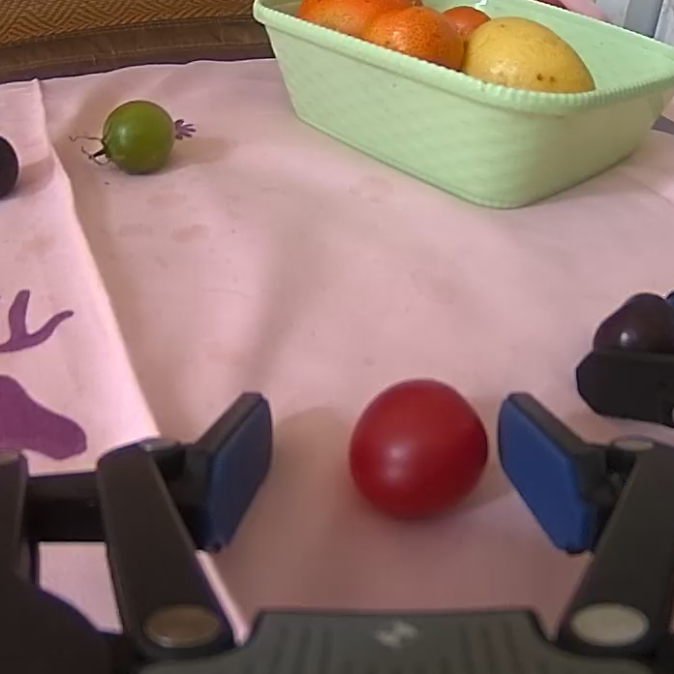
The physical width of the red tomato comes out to 3.0 centimetres.
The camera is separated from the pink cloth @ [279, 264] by 22.6 centimetres.
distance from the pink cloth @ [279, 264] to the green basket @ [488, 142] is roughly 8.8 centimetres
